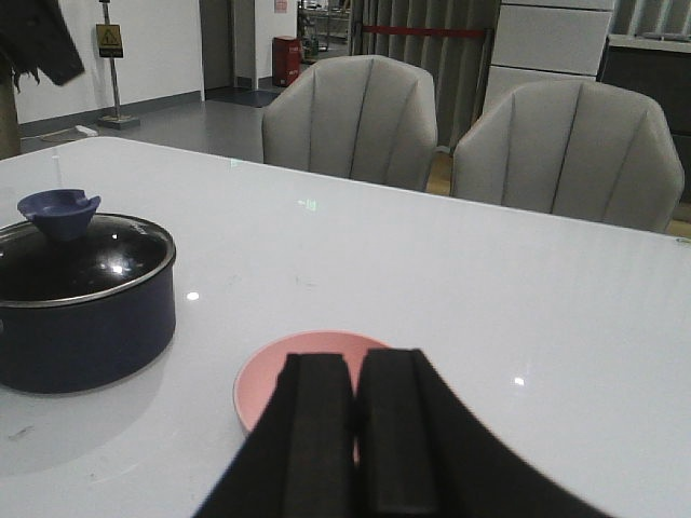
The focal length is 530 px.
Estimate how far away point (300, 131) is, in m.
1.389
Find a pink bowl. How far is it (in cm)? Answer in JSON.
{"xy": [255, 382], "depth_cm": 40.0}
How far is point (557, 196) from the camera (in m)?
1.220
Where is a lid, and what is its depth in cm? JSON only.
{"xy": [46, 272], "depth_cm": 42.2}
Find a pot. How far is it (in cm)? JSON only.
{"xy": [87, 304], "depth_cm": 40.0}
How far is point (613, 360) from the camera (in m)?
0.517
